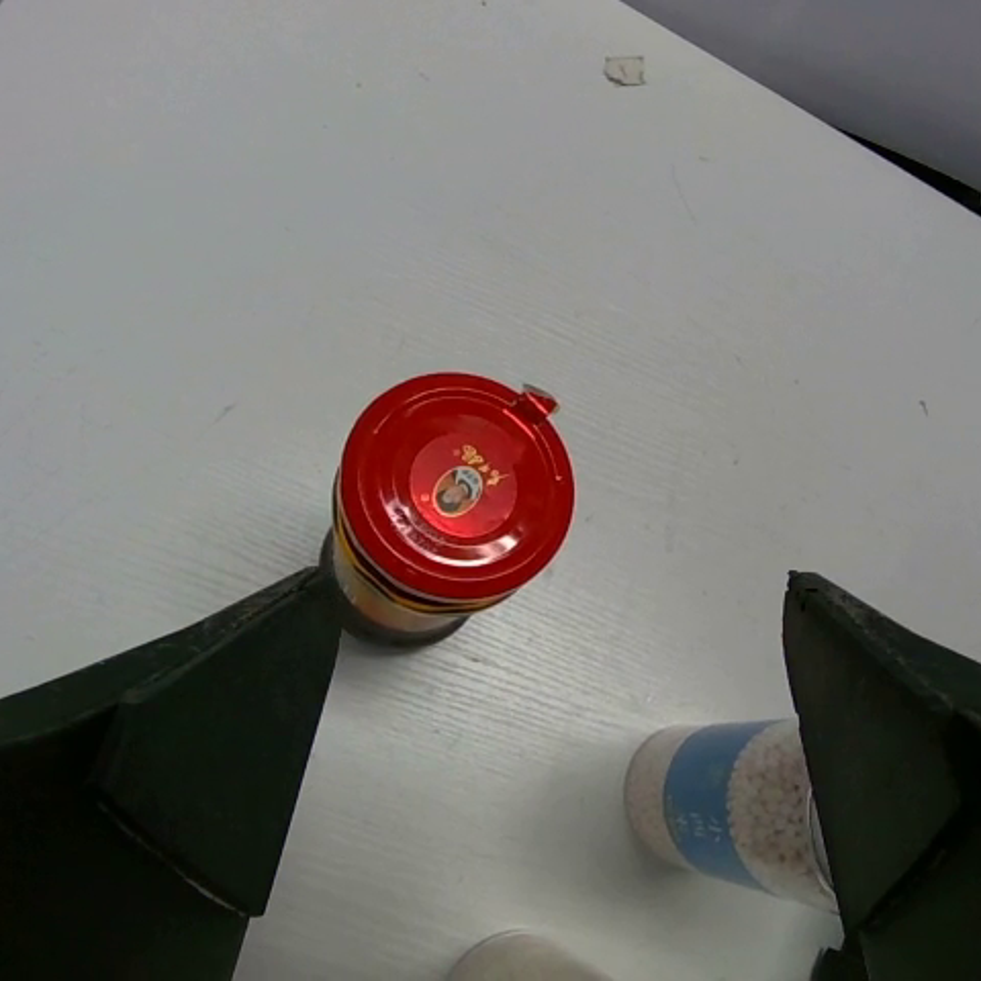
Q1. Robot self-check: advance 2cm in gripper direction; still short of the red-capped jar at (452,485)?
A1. yes

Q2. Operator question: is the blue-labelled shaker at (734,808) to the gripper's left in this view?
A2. no

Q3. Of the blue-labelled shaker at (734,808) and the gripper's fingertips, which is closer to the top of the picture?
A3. The gripper's fingertips are closer to the top edge than the blue-labelled shaker at (734,808).

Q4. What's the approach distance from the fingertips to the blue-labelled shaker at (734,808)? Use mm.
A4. 6mm forward.

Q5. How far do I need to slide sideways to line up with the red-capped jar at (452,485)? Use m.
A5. Looks like 0.031m to the left.

